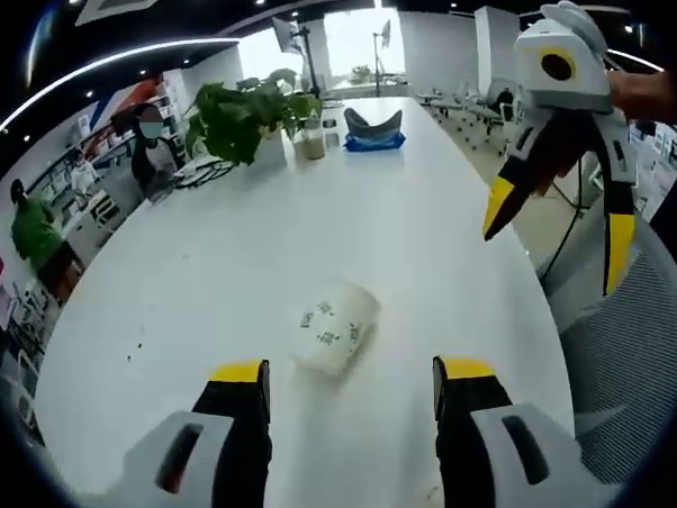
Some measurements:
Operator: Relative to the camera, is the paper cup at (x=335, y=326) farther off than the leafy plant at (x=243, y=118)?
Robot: No.
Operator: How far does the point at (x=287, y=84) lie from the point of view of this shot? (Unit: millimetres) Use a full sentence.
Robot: Looking through the camera, the point at (x=287, y=84) is about 527 mm away.
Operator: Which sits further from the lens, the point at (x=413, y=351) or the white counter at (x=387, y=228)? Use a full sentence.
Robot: Between the white counter at (x=387, y=228) and the point at (x=413, y=351), the one lying at greater depth is the white counter at (x=387, y=228).
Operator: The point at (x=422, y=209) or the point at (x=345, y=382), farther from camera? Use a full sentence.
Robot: Of the pair the point at (x=422, y=209) and the point at (x=345, y=382), the one farther out is the point at (x=422, y=209).
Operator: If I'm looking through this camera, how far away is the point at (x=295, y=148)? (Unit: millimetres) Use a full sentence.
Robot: Seen from the camera, the point at (x=295, y=148) lies at a depth of 665 mm.
